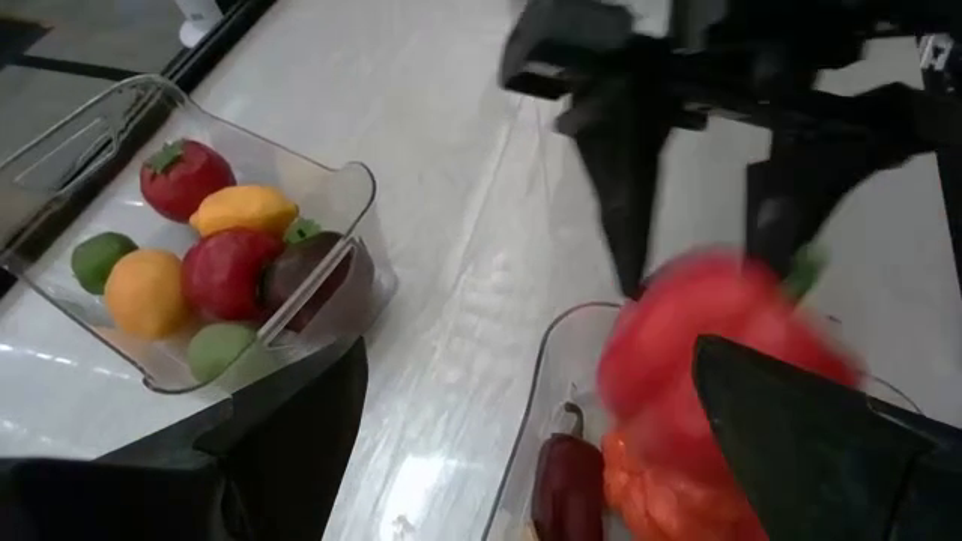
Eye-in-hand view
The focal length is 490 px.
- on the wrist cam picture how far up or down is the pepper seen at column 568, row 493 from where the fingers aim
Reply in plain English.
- Move 15.3cm down.
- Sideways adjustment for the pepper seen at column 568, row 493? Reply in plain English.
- 3.6cm to the right, approximately.
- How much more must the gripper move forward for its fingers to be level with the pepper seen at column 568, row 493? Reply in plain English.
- 11.7cm ahead.
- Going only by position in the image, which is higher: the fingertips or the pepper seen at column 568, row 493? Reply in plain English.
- In the image, the fingertips appear higher than the pepper seen at column 568, row 493.
